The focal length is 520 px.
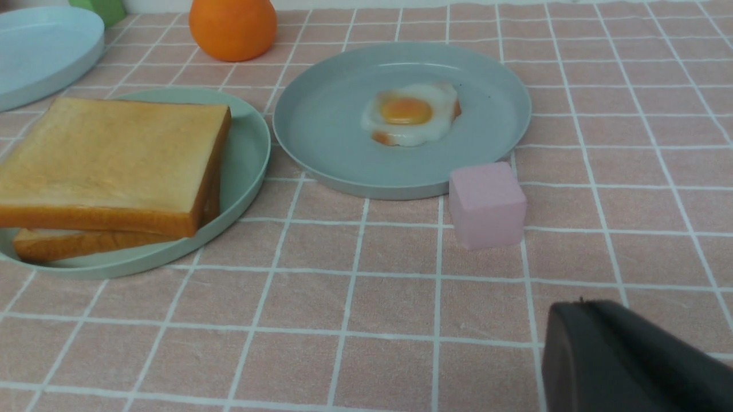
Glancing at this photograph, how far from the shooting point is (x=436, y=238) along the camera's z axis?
1.014ft

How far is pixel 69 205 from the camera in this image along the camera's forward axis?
10.99 inches

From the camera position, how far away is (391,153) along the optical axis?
1.198 feet

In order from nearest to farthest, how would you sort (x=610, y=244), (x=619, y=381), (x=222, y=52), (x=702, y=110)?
(x=619, y=381) → (x=610, y=244) → (x=702, y=110) → (x=222, y=52)

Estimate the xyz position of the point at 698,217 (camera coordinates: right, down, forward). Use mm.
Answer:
(188, 1, 306)

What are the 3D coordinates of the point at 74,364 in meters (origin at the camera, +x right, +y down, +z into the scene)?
(-0.154, 0.076, 0.265)

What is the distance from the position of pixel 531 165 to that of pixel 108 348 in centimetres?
27.5

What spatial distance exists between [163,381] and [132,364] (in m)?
0.021

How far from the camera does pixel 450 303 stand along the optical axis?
27.5 centimetres

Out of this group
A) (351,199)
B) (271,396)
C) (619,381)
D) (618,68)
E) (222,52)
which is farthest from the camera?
(222,52)

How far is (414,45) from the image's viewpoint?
0.443 metres

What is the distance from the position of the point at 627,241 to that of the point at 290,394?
7.98 inches

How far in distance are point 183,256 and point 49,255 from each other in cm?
7.7

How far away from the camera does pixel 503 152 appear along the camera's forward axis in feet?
1.112

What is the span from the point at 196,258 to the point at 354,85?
0.663 ft

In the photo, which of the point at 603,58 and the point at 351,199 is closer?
the point at 351,199

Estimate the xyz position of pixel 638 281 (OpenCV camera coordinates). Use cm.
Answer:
(13.9, 3.5, 27.7)

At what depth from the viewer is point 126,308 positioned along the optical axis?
28.8cm

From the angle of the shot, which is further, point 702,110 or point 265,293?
point 702,110

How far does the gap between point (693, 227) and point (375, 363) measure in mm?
200

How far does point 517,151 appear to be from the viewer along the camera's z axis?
361mm

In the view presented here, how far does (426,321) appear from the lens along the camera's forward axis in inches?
10.54
